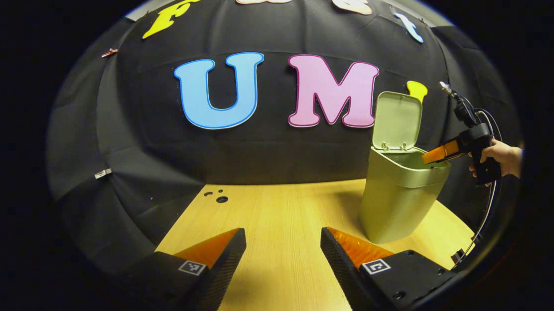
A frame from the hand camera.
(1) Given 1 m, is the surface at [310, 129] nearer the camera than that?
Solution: yep
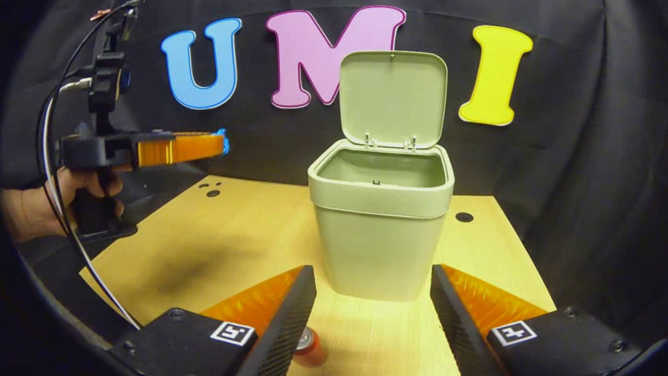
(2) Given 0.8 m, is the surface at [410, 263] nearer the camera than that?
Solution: yep
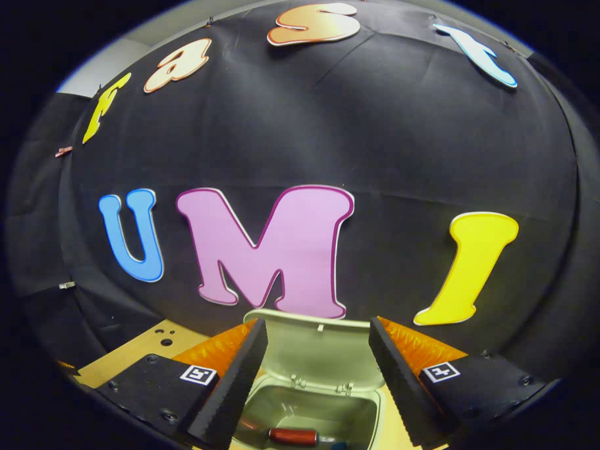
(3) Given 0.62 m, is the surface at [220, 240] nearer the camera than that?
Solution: yep
